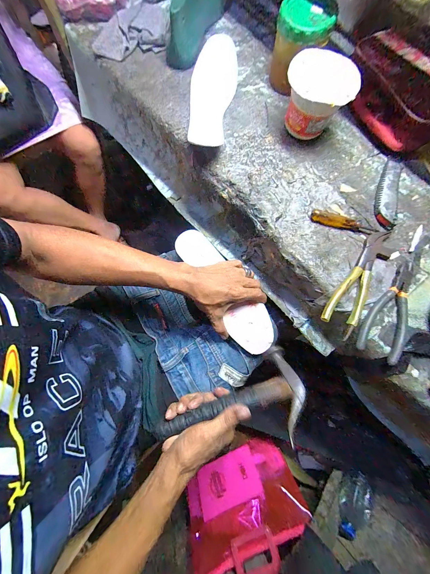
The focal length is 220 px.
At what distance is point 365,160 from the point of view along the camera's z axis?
41.9cm

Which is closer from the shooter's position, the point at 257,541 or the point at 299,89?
the point at 299,89

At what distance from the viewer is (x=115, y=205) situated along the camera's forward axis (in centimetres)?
90.2

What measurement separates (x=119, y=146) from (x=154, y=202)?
248 mm

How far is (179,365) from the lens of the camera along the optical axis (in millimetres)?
427

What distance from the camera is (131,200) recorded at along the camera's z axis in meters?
0.926

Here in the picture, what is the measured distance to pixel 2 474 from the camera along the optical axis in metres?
0.153

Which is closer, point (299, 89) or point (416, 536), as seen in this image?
point (299, 89)

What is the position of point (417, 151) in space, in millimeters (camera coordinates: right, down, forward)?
(381, -256, 414)

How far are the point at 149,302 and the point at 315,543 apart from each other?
0.773m

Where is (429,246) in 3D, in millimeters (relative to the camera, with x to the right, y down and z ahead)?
(375, -70, 384)

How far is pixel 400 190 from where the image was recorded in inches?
15.87

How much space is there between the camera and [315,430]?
77.2 cm

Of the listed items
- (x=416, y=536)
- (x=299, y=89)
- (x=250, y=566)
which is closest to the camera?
(x=299, y=89)

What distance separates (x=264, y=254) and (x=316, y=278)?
11.0 cm

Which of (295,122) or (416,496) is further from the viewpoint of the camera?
(416,496)

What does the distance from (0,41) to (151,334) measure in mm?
735

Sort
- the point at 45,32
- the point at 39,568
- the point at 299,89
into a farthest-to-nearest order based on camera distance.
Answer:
the point at 45,32 > the point at 299,89 > the point at 39,568

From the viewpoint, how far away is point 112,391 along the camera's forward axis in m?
0.311

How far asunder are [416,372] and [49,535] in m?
0.476

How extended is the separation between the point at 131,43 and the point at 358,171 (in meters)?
0.557

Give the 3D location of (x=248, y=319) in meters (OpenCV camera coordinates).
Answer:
(0.065, 0.063, 0.422)

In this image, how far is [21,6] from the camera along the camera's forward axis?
74.1 cm
